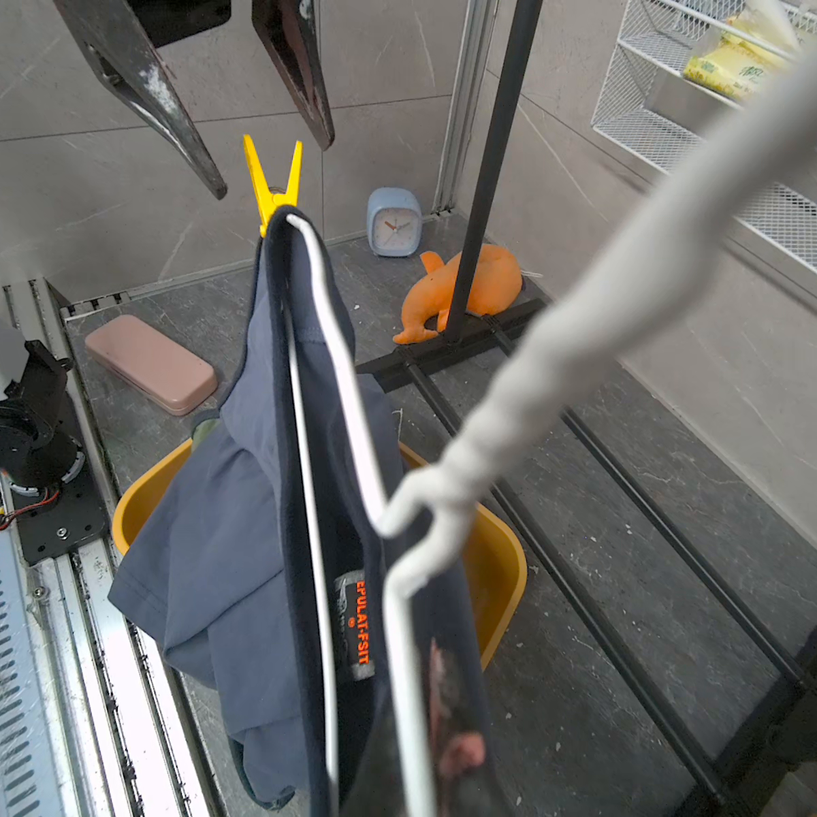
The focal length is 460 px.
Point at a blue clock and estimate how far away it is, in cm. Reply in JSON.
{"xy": [391, 205], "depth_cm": 74.9}
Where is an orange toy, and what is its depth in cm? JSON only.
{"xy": [495, 287], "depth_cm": 70.2}
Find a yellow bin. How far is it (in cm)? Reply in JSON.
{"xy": [491, 537], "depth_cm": 47.8}
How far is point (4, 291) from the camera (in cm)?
63.1
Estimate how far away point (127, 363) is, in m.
0.57
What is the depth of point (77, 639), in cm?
41.9
